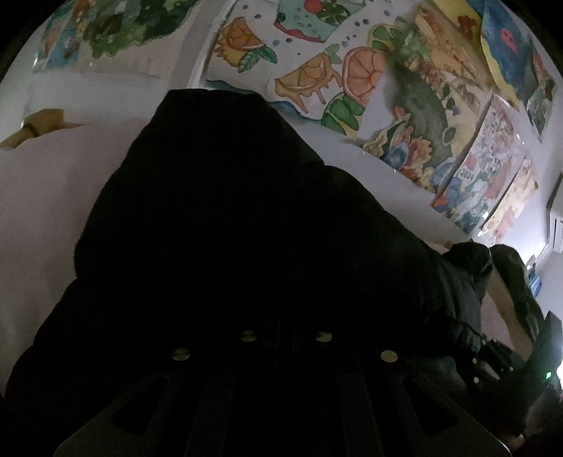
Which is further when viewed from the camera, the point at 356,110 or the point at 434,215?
the point at 434,215

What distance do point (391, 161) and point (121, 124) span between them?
0.499 meters

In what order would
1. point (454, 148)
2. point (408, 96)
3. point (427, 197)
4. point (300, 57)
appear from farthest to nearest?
point (427, 197) → point (454, 148) → point (408, 96) → point (300, 57)

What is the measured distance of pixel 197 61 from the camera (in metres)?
0.222

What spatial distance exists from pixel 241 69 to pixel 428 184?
1.390 feet

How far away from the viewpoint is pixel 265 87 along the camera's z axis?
0.257 metres

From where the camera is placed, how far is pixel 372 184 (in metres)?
0.382

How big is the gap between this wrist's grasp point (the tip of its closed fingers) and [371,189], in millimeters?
336

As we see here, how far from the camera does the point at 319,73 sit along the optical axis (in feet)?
0.814

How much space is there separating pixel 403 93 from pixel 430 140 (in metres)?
0.114

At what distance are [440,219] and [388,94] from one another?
34.8cm

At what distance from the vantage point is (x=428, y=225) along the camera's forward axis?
0.456 m

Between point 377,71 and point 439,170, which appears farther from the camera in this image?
point 439,170

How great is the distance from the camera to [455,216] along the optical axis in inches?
17.49

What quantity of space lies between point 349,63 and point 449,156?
29.1cm

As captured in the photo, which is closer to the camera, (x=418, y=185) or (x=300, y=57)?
(x=300, y=57)

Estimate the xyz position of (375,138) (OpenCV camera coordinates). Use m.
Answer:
(0.164, -0.172, 0.325)

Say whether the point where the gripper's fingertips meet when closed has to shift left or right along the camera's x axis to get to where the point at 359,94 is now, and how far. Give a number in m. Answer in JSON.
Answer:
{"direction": "right", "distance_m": 0.123}

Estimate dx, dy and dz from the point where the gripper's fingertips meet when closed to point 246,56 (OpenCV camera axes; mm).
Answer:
(-50, -290, 93)

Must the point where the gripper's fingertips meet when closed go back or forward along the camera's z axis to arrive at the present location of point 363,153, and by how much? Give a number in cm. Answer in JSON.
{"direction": "forward", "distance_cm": 21.2}

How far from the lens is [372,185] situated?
0.382 meters

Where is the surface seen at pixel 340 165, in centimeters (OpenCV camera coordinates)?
(10.2, -12.5, 35.4)

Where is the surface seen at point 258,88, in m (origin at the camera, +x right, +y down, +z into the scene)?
(-0.035, -0.215, 0.258)

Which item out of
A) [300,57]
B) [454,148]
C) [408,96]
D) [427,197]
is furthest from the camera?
[427,197]

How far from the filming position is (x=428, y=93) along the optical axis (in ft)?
0.837

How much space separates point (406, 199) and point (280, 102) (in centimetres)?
32.4

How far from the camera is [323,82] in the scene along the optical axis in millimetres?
259
